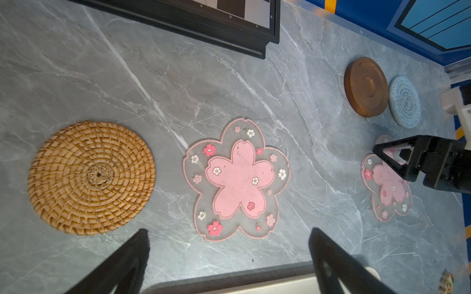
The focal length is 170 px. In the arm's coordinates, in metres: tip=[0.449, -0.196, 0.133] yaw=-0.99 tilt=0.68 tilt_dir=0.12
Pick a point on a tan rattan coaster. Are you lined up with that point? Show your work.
Tan rattan coaster: at (92, 179)
Where the gripper would land if it went straight down: (195, 201)
Gap right in the image ~ -0.106 m
Gap up in the image ~ 0.028 m
Image right, in the arm's axes = (cos(yaw), sin(yaw)) = (cos(-0.99), sin(-0.99)) = (0.549, -0.836)
Image up, in the arm's axes = (-sin(yaw), cos(yaw)) = (0.836, 0.549)
Move = gap right * image right + gap up * image up = -0.106 * (0.549, -0.836) + 0.028 * (0.836, 0.549) = (-0.035, 0.104) m
New position = tip + move = (0.449, -0.196) + (-0.035, 0.104) = (0.414, -0.092) m
Distance to move = sqrt((-0.035)**2 + 0.104**2) = 0.110 m
Lined up (within 0.02 m)? 0.110 >= 0.02, so no
